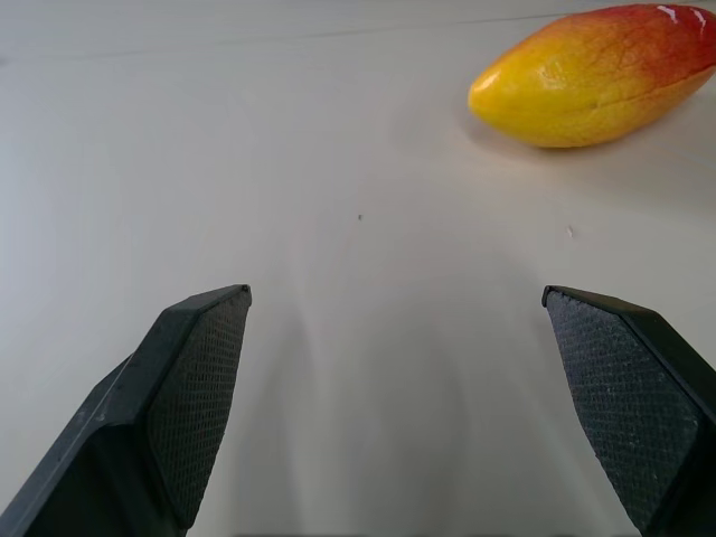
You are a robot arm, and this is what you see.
The z-distance from the camera to the mango at (595, 74) is 16.3 cm.
The distance separating the point at (433, 518) and the mango at (595, 74) is roughly 16.2 cm.
Between the point at (408, 149) and the point at (636, 378), the distance is 15.2 cm.
Measured from the camera, the point at (636, 378) is 6.9 cm away.
The vector from the point at (556, 508) to the point at (647, 455) has a length of 3.1 cm.
In the comparison between the point at (556, 508) and the point at (675, 516), the closer to the camera is the point at (675, 516).
The estimated depth of the point at (433, 518) from the camera is 9.8 cm.
